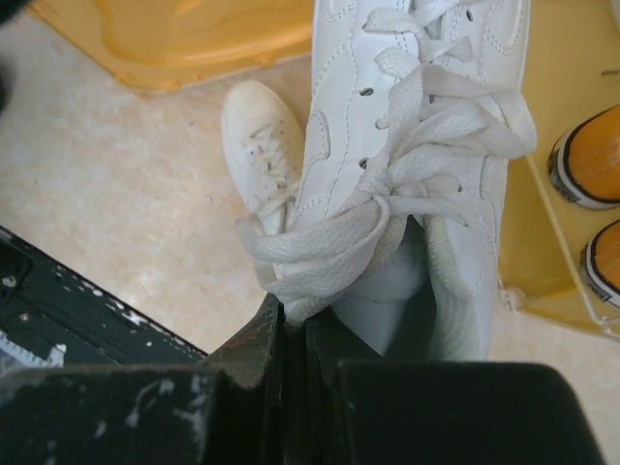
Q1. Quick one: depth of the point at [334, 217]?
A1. Maybe 0.098 metres.

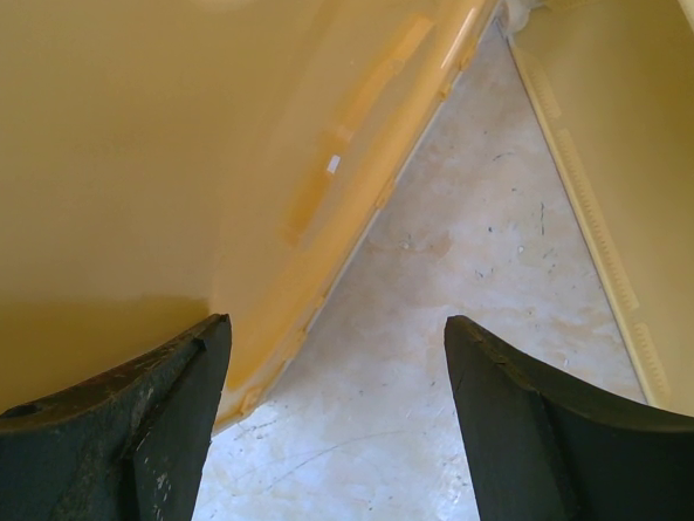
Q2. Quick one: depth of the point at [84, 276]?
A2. Maybe 0.095 metres.

